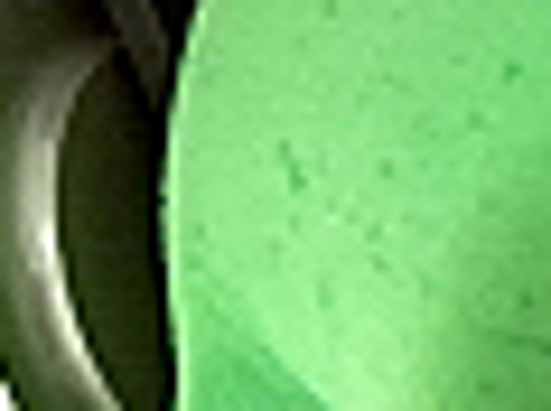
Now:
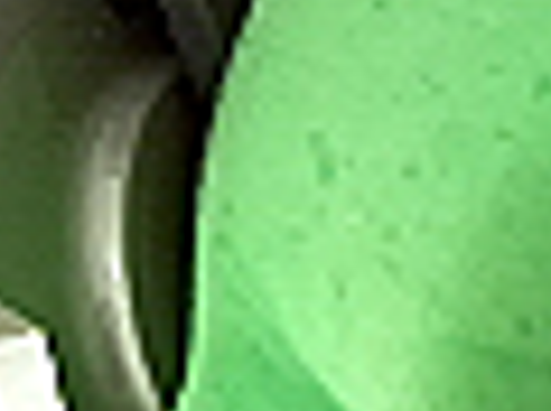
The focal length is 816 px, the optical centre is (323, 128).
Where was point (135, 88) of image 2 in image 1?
[71, 61]
